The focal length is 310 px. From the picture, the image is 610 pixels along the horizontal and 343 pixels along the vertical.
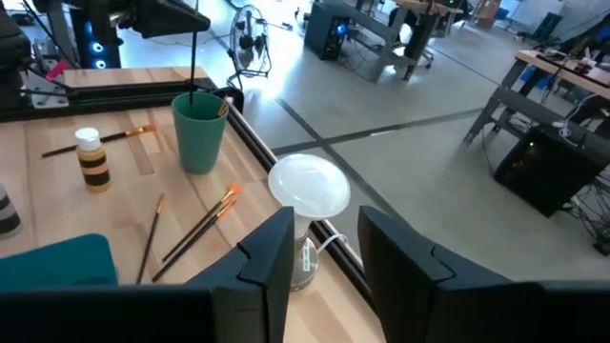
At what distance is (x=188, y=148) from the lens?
1.658ft

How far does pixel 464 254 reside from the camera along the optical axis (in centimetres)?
173.6

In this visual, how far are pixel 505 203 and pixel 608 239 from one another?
64.5 centimetres

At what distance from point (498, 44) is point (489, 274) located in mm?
6688

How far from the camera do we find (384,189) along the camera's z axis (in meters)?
2.03

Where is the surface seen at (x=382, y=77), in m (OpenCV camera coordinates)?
(0.914, -1.050, 3.558)

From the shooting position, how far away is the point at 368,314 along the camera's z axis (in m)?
0.42

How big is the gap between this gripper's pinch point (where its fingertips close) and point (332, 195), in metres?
0.23

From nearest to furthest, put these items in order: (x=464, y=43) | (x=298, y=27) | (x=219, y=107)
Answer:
1. (x=219, y=107)
2. (x=298, y=27)
3. (x=464, y=43)

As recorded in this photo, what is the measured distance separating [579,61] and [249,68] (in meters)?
2.51

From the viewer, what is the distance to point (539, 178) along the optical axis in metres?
2.16

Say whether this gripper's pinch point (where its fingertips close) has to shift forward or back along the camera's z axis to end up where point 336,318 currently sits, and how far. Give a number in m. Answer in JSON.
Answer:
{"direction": "forward", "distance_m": 0.298}

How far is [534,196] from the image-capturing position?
2224mm

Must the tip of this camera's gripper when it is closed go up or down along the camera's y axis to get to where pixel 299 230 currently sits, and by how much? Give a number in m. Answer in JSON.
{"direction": "down", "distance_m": 0.057}

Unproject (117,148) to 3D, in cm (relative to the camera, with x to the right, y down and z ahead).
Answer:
(-33.0, -3.7, 54.9)

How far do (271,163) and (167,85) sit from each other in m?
0.33

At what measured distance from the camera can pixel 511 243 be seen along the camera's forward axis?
6.218 feet

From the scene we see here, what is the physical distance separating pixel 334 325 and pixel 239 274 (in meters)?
0.39

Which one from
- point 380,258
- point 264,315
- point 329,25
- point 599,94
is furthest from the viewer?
point 329,25

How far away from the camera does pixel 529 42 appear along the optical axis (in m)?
5.36

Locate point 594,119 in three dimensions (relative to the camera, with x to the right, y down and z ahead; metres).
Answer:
(2.071, -0.351, 2.182)

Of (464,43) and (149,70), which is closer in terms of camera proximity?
(149,70)

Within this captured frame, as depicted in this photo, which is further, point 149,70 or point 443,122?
point 443,122

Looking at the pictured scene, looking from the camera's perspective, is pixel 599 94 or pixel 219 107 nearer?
pixel 219 107

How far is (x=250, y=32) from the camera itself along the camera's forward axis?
254.4 centimetres

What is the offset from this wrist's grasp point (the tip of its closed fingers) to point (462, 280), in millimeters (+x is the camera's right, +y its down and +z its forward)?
(20, 3, -51)

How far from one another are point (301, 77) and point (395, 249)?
10.327 ft
